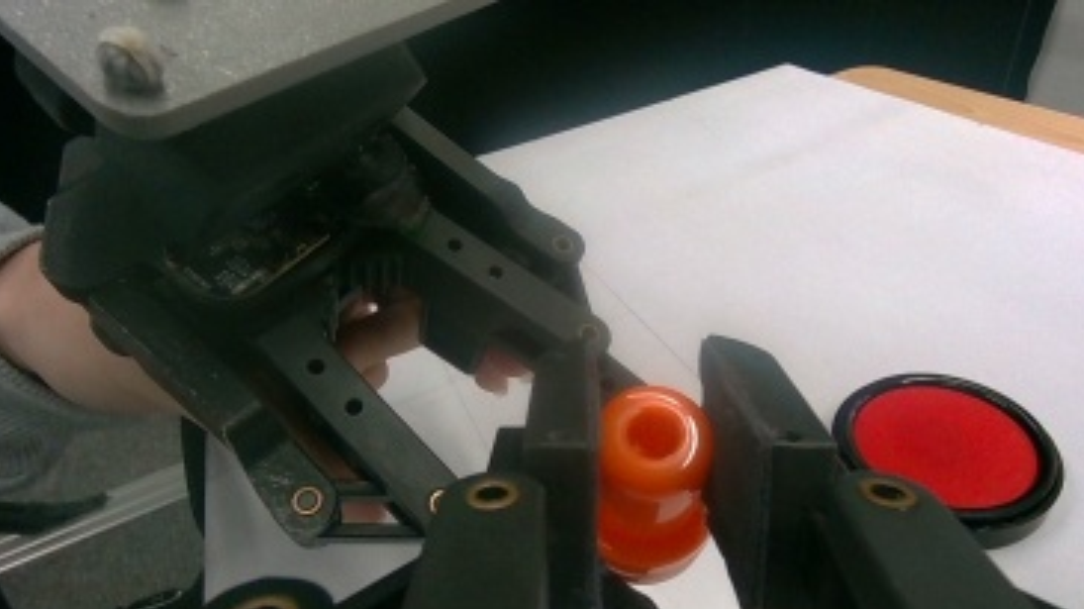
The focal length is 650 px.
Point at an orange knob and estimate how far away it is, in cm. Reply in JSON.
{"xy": [657, 432], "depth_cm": 9.4}
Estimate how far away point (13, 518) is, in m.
1.095
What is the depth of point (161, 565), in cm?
106.7
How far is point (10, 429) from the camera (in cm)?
16.7
